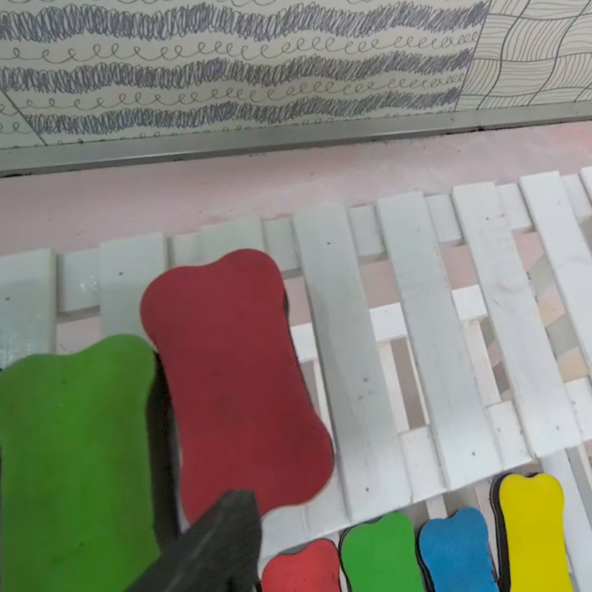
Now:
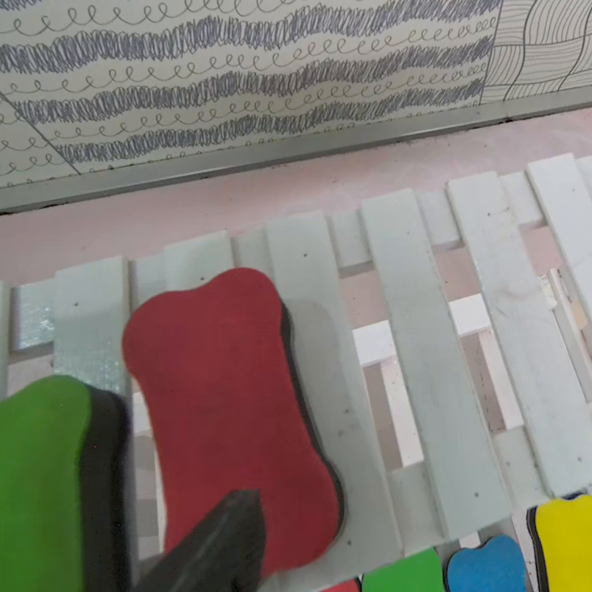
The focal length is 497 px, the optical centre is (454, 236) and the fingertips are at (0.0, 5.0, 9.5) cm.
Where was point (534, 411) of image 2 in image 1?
[521, 387]
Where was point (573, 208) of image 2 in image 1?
[558, 218]
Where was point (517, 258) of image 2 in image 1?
[510, 257]
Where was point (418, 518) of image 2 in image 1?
[422, 471]
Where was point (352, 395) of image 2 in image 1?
[369, 366]
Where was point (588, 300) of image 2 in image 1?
[567, 297]
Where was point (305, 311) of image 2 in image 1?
[330, 292]
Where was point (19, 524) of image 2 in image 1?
[96, 458]
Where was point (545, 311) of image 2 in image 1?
[532, 303]
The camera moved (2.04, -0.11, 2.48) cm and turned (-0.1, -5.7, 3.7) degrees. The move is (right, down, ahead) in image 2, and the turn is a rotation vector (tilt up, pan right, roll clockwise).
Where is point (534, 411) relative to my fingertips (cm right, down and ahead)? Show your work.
Same point in image 1: (521, 387)
Lens distortion: small
Corrected for the turn = (521, 387) rotated by (0.1, 5.7, -3.7) degrees = (582, 383)
Disparity in x = 582 - 534 = 48 px
Pixels from centre = 582 - 454 = 128 px
Depth = (focal length × move right - pixels from centre × move ahead) / disparity = (497 × 2.04 - 128 × 2.48) / 48 = (1013.88 - 317.44) / 48 = 696.44 / 48 = 14.5 cm
Right of the camera ≈ 2.3 cm
Down from the camera ≈ 4.8 cm
Offset = (right, down, depth) - fingertips = (2.3, 4.8, 14.5) - (0.0, 5.0, 9.5) = (2.3, -0.2, 5.0) cm
Between the fingers? no
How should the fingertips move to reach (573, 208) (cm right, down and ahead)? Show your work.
Same point in image 1: (558, 218)
Lens distortion: small
Corrected for the turn = (558, 218) rotated by (0.1, 5.7, -3.7) degrees = (609, 208)
Disparity in x = 609 - 573 = 36 px
Pixels from centre = 609 - 454 = 155 px
Depth = (focal length × move right - pixels from centre × move ahead) / disparity = (497 × 2.04 - 155 × 2.48) / 36 = (1013.88 - 384.4) / 36 = 629.48 / 36 = 17.5 cm
Right of the camera = (x - centre x) × depth / focal length = (573 - 454) × 17.5 / 497 = 4.2 cm
Down from the camera = (y - centre y) × depth / focal length = (208 - 236) × 17.5 / 497 = -1.0 cm
Offset = (right, down, depth) - fingertips = (4.2, -1.0, 17.5) - (0.0, 5.0, 9.5) = (4.2, -6.0, 8.0) cm
Between the fingers? no
